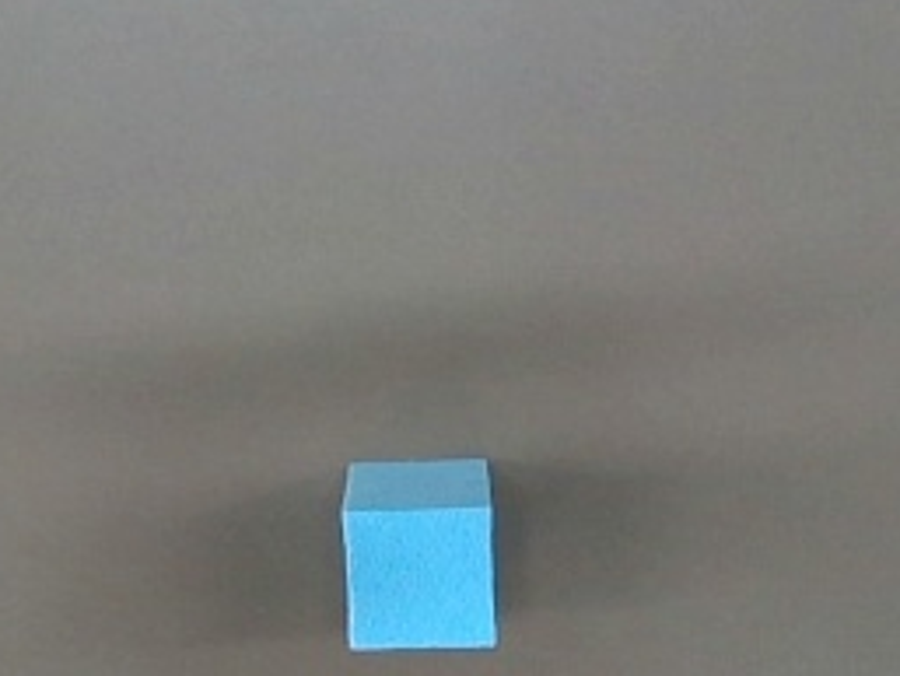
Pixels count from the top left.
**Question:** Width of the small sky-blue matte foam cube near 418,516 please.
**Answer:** 5.6 centimeters

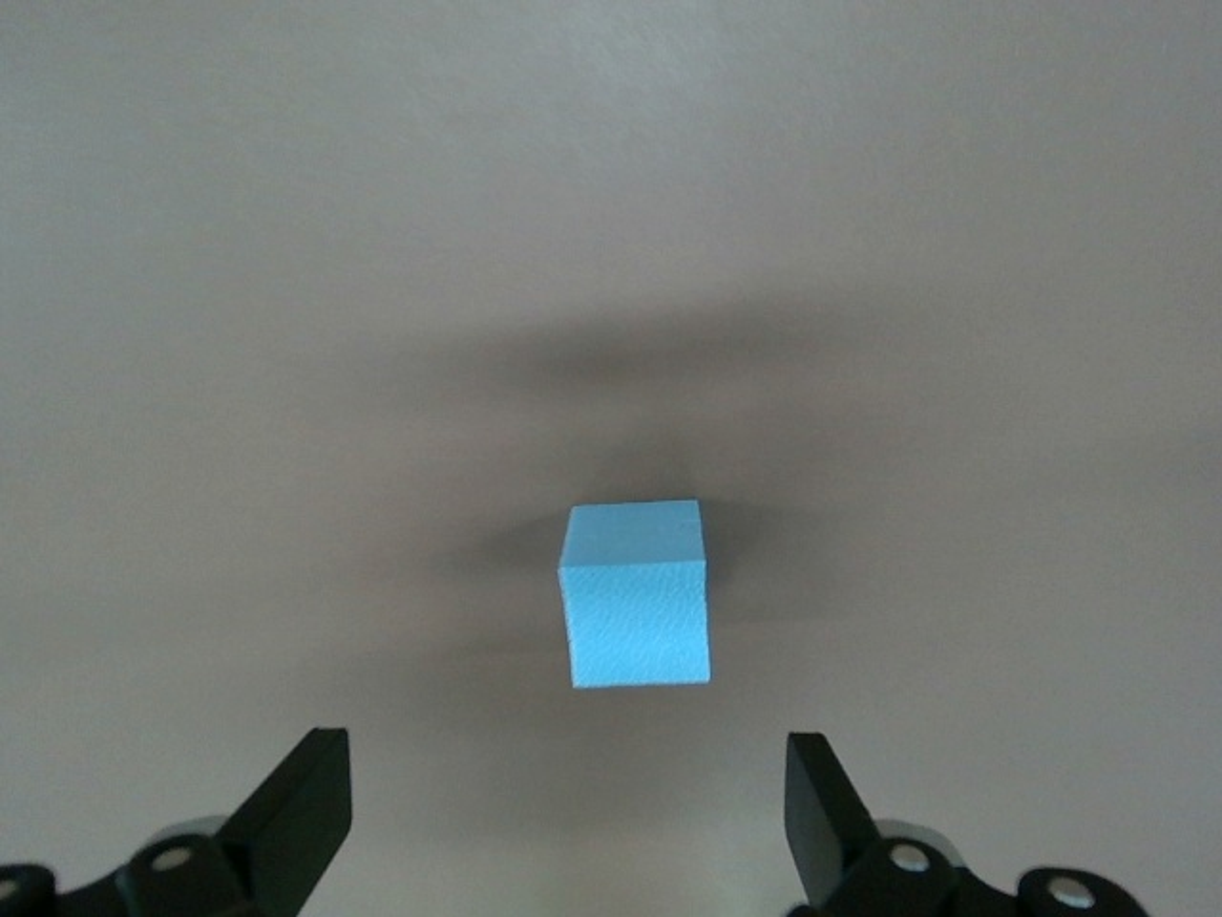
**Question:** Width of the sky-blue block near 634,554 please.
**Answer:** 5.6 centimeters

